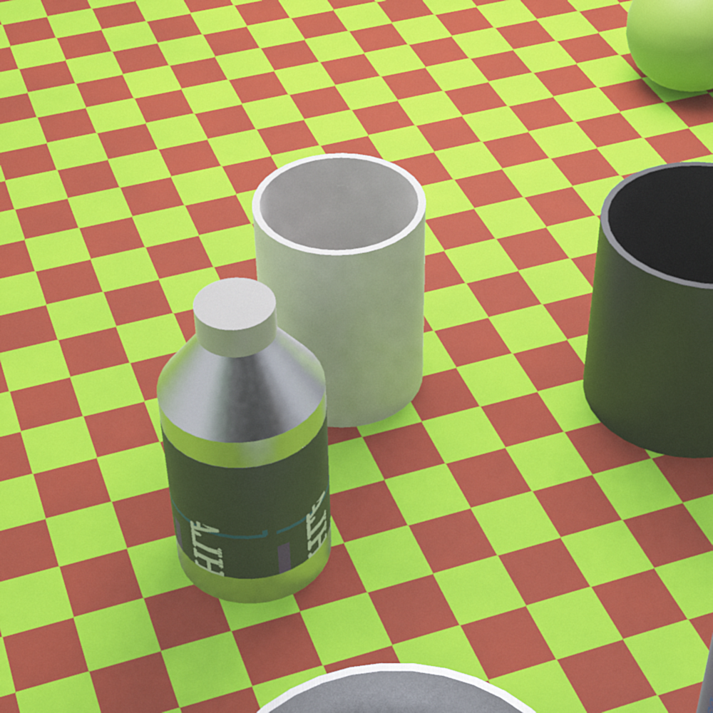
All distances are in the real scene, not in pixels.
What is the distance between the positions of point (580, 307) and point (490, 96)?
0.645 ft

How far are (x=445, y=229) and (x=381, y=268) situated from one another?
17.1 centimetres

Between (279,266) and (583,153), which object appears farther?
(583,153)

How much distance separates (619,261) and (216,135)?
1.040ft

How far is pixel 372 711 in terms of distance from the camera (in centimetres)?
56.7

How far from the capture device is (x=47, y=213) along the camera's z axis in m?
0.840

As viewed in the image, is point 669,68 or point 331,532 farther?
point 669,68

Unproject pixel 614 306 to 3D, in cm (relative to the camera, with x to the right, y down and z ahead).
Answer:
(10.9, -2.1, 66.9)

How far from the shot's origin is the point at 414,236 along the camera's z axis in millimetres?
665

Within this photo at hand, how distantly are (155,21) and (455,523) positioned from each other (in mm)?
461

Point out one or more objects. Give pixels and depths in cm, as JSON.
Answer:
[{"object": "mug", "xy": [350, 288], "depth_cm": 66.1}]

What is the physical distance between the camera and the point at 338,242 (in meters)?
0.733

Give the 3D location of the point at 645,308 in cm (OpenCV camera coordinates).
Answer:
(11.9, -2.0, 65.3)

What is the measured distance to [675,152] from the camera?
875 mm

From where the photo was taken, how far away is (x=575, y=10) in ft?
3.268

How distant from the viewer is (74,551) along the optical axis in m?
0.659

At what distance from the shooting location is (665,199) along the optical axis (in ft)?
2.326
